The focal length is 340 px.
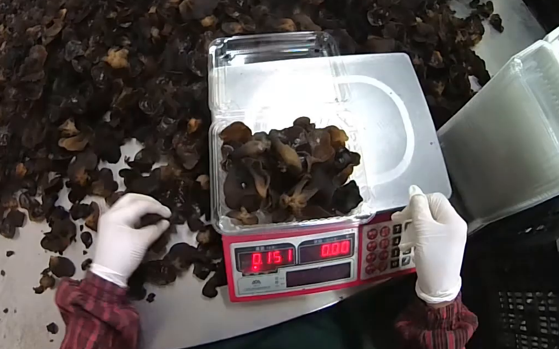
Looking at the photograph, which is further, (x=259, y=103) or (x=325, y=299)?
(x=325, y=299)

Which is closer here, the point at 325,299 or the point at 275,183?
the point at 275,183

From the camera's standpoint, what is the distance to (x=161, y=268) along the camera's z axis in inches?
17.29

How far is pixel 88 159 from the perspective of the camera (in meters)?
0.459

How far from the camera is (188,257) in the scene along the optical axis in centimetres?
44.7

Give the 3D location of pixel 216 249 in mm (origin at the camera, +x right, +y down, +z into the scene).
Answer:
(-84, 104, 452)

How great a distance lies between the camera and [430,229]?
321 millimetres

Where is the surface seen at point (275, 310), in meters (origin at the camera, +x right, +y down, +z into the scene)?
(0.001, 0.194, 0.454)

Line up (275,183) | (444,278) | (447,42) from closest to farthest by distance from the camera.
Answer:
(444,278)
(275,183)
(447,42)

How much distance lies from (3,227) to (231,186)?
43.1 centimetres

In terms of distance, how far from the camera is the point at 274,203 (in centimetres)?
35.7

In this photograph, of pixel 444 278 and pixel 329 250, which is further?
pixel 329 250

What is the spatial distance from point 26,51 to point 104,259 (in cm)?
38.2

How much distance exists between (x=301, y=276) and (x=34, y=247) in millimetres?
423

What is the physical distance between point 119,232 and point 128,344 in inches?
6.04

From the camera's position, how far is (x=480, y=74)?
1.953ft

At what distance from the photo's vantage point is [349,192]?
368mm

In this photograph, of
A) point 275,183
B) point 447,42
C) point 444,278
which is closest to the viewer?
point 444,278

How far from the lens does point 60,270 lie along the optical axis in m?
0.436

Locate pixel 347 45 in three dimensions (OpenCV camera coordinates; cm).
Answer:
(11.5, -20.2, 50.8)

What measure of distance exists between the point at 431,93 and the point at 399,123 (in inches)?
6.73

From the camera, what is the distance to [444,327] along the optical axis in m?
0.304

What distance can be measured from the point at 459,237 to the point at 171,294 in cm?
37.7
